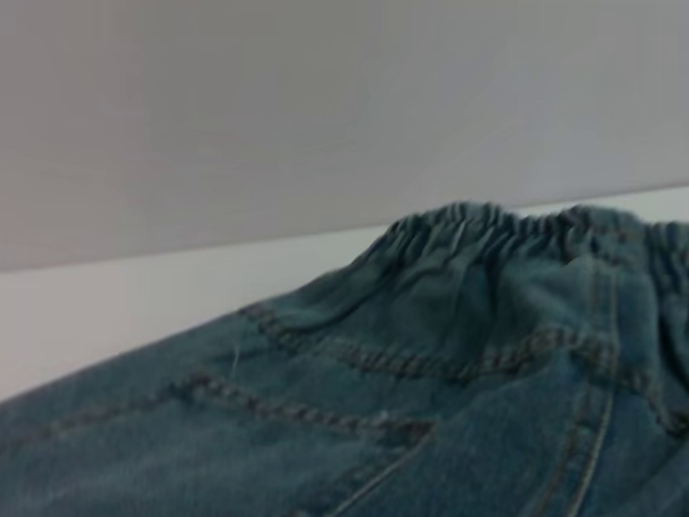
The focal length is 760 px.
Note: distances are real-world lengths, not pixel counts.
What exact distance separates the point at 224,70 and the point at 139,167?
69 millimetres

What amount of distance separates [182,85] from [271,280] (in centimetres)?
11.4

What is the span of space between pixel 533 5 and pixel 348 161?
0.156 m

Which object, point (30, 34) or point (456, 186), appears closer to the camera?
point (30, 34)

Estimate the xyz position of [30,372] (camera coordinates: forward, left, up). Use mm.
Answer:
(338, 138, -50)

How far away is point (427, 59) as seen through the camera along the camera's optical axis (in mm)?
463

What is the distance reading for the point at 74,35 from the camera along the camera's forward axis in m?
0.366

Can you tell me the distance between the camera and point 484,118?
502mm

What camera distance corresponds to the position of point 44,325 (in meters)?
0.372

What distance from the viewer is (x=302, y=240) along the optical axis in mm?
476

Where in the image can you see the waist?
[519,232]

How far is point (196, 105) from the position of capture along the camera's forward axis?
0.408m

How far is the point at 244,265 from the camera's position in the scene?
0.439 metres

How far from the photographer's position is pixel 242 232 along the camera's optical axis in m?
0.453

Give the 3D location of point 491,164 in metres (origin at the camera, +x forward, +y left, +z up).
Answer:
(0.521, -0.100, 0.065)

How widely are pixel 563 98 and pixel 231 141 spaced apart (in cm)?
24.2
